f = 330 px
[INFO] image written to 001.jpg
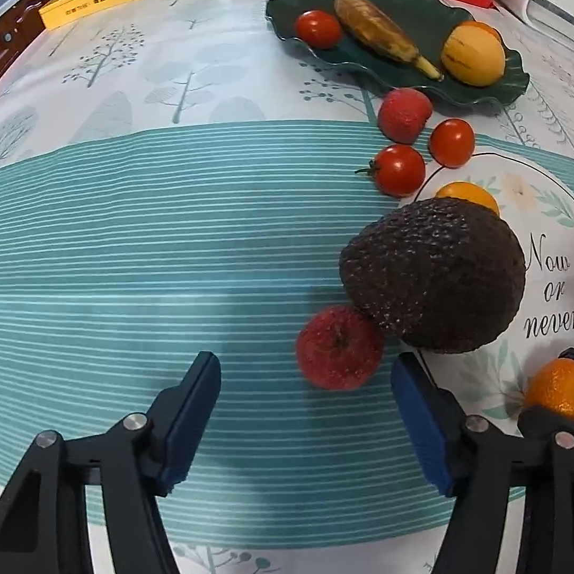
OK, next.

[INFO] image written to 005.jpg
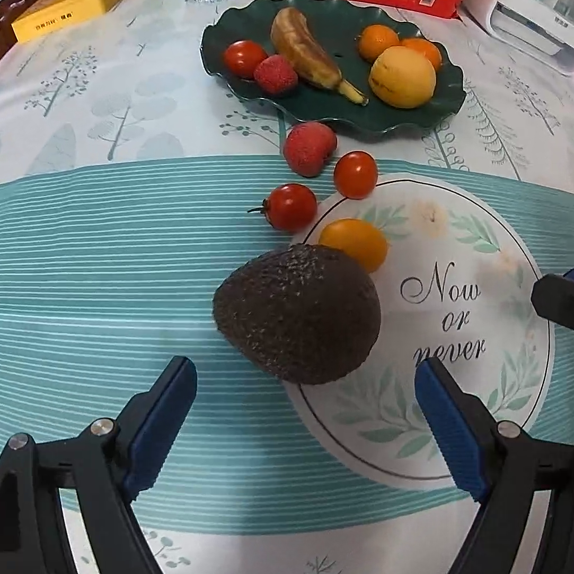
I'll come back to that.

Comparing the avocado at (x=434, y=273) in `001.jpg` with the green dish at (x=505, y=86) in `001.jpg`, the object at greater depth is the green dish.
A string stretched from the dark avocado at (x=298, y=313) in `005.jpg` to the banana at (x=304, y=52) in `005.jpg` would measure 20.1 cm.
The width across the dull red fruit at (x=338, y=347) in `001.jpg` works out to 3.1 cm.
